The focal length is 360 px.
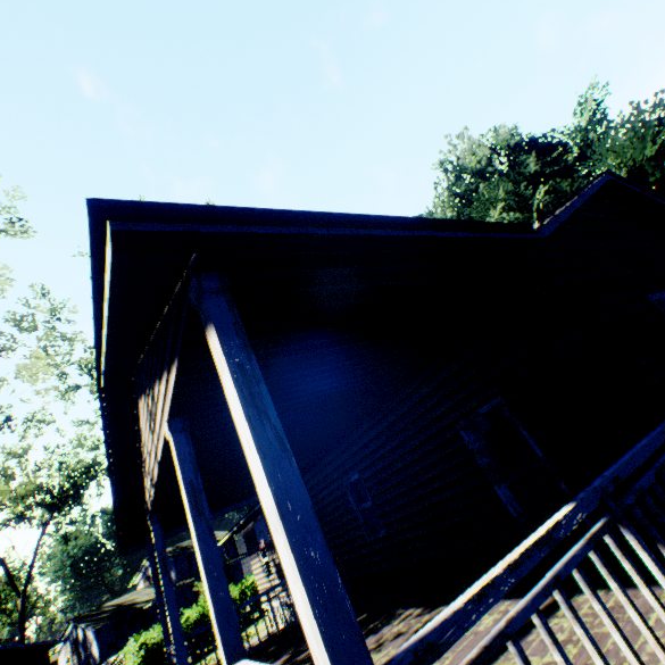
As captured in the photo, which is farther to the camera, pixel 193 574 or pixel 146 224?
pixel 193 574

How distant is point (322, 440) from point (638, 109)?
2981 cm

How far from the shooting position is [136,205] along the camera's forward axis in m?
1.89

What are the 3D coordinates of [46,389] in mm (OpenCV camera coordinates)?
(-19283, 3788, 24267)

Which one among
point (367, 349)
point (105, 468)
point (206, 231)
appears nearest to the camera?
point (206, 231)

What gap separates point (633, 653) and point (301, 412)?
4773 mm

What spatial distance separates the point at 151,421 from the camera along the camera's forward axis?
558 centimetres

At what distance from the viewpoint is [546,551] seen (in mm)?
2437

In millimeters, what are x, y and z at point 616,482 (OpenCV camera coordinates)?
(2375, 1252, 3125)

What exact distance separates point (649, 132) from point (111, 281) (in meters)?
32.9

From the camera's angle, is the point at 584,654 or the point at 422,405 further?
the point at 422,405

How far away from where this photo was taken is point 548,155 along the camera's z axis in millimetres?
31567

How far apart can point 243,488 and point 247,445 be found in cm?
878

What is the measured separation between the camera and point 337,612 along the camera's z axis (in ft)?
5.63

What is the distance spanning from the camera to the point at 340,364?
527 centimetres

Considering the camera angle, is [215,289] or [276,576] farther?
[276,576]

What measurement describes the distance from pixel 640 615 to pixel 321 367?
364cm

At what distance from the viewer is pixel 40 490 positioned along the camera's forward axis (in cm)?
4519

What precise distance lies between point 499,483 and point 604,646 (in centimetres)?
362

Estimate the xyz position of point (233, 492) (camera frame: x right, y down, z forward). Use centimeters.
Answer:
(-266, 427, 982)

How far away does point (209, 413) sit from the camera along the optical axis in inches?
184

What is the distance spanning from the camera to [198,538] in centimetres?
378

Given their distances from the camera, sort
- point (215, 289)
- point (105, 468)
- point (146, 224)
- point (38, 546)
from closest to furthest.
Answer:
point (146, 224), point (215, 289), point (38, 546), point (105, 468)
